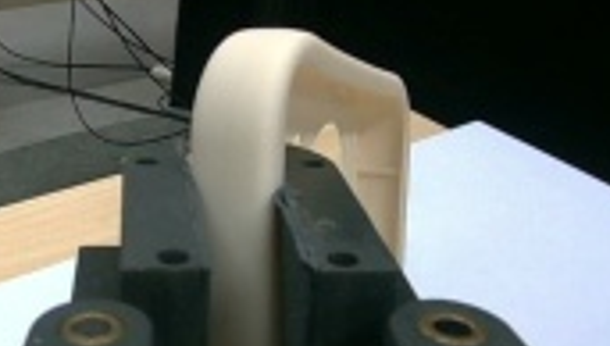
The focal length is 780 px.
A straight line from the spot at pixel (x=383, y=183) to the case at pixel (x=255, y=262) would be 0.101 metres long.
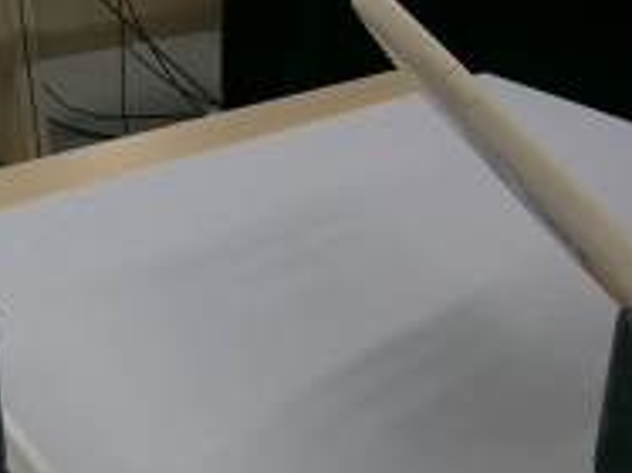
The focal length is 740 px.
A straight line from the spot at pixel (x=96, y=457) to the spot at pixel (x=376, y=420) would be 0.118 metres long.
